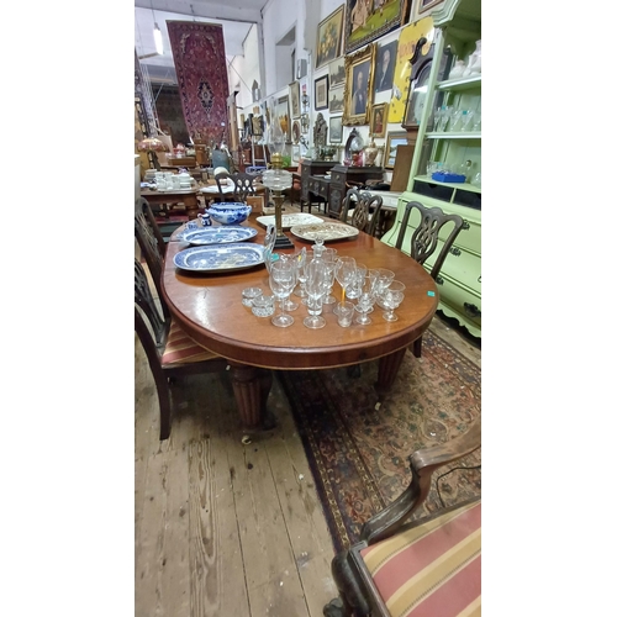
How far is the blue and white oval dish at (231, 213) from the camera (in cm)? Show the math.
Opposite edges: (206, 212), (251, 211)
Real size ≈ 28.0 cm
Size in the image = √((251 - 206)² + (212 - 211)²) = 45 px
Focal length ≈ 310 px
Depth = focal length × real size / size in the image = 310 × 28.0 / 45 = 192.9 cm
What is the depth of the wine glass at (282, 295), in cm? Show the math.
Opposite edges: (282, 256), (282, 327)
Real size ≈ 24.5 cm
Size in the image = 327 - 256 = 71 px
Depth = focal length × real size / size in the image = 310 × 24.5 / 71 = 107.0 cm
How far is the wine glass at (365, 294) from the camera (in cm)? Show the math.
Opposite edges: (372, 272), (360, 324)
Real size ≈ 18.7 cm
Size in the image = √((372 - 360)² + (324 - 272)²) = 53 px
Depth = focal length × real size / size in the image = 310 × 18.7 / 53 = 109.4 cm
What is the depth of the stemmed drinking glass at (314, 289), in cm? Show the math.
Opposite edges: (316, 258), (314, 329)
Real size ≈ 24.7 cm
Size in the image = √((316 - 314)² + (329 - 258)²) = 71 px
Depth = focal length × real size / size in the image = 310 × 24.7 / 71 = 107.8 cm
